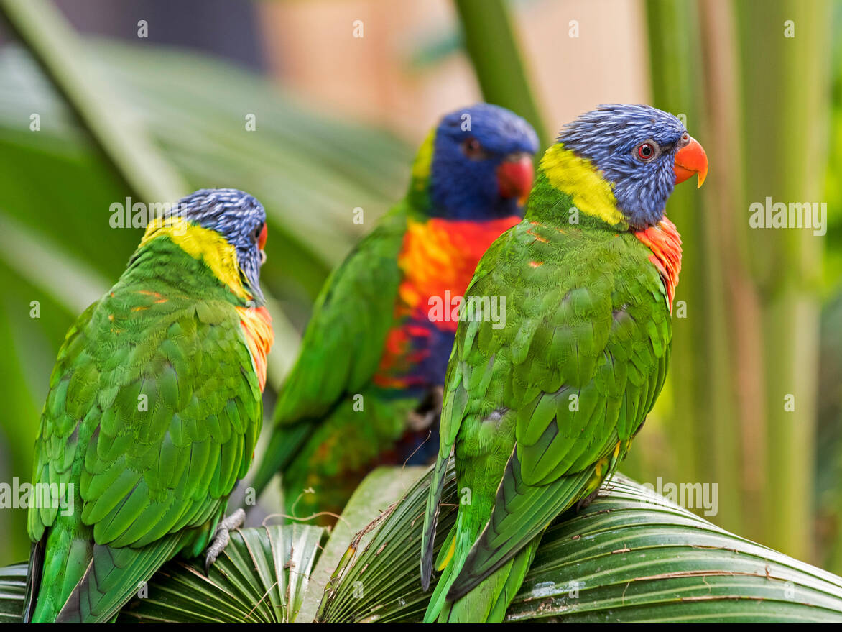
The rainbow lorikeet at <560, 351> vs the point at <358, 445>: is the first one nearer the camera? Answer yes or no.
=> Yes
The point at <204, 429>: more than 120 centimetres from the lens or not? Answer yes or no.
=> No
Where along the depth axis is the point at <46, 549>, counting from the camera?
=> 48.6 centimetres or so.
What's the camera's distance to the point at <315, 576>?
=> Its depth is about 48.7 centimetres.
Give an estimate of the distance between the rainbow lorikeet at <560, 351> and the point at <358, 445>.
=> Close to 25.4 centimetres.
